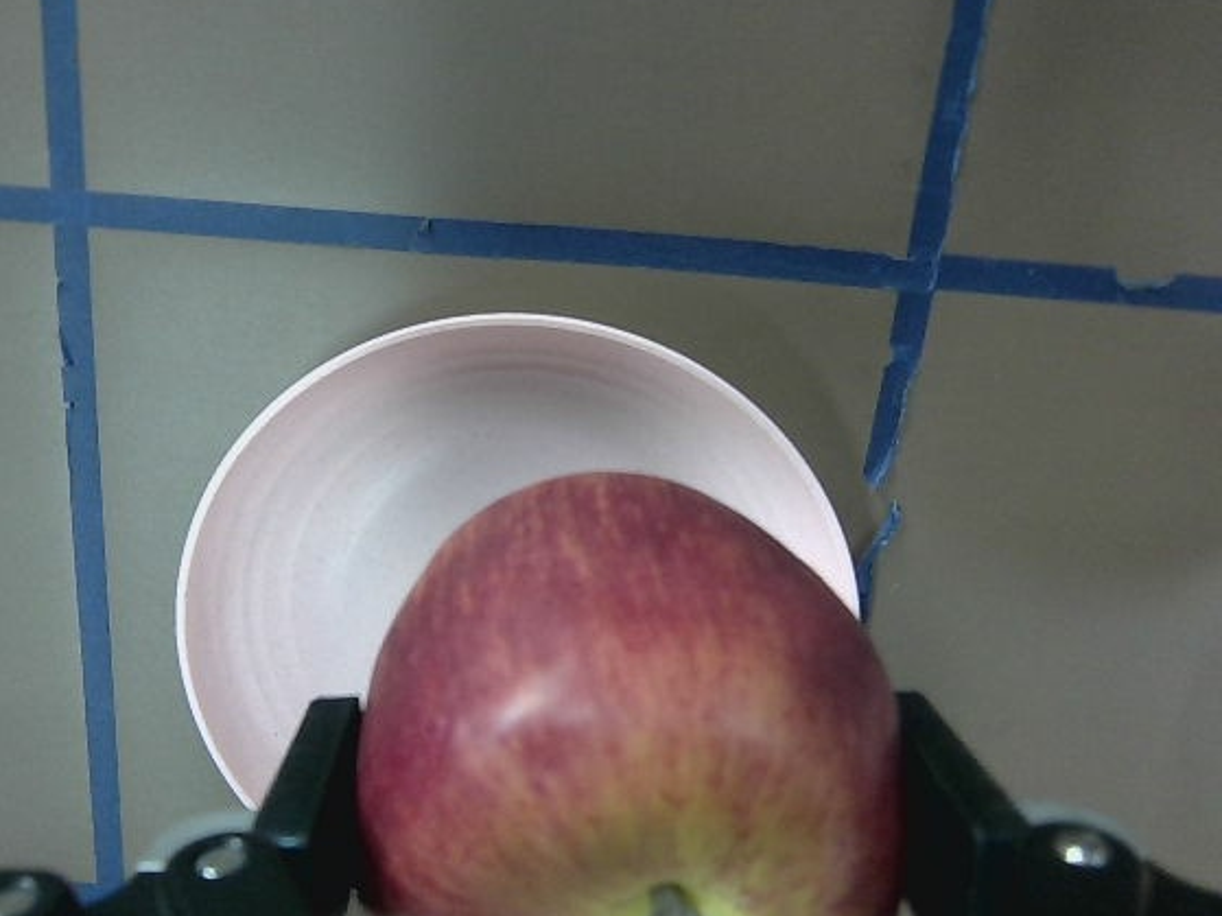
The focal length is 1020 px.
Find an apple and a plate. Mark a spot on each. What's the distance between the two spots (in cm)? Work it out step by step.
Apple: pixel (632, 790), depth ≈ 10.8 cm
Plate: pixel (331, 506), depth ≈ 30.3 cm
Gap in the image plane ≈ 7.7 cm
Depth gap = 30.3 - 10.8 = 19.5 cm
Total distance = √(gap in the image plane² + depth gap²) = √(7.7² + 19.5²) = 21.0 cm
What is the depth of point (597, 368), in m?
0.277
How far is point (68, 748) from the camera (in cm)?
34.2
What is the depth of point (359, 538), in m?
0.308
